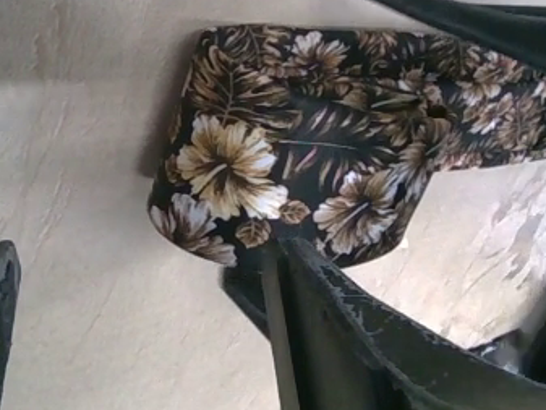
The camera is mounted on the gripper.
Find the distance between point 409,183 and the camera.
approx. 0.199 meters
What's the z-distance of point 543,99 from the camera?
approx. 0.316 meters
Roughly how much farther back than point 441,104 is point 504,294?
approx. 0.190 meters
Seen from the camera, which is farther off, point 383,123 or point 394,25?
point 394,25
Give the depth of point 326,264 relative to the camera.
approx. 0.132 meters
